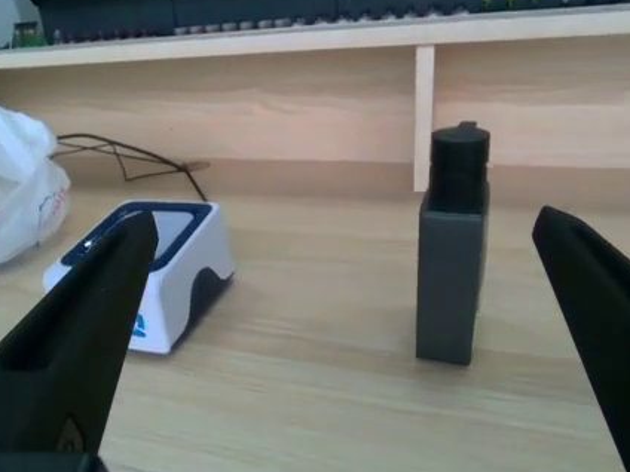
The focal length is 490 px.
Operator: what depth is point (x=14, y=251) at
Robot: roughly 455 millimeters
Operator: How far apart, point to point, are point (x=14, y=251) and point (x=407, y=162)?
Robot: roughly 454 millimeters
Operator: Estimate the real-world distance between point (x=140, y=5) and point (x=346, y=450).
Robot: roughly 2132 millimeters
Operator: Need to know if point (x=140, y=5) is further from the camera than point (x=42, y=232). (yes/no)
Robot: yes
Operator: In this picture, how far from the camera is point (x=388, y=49)?
Robot: roughly 575 millimeters
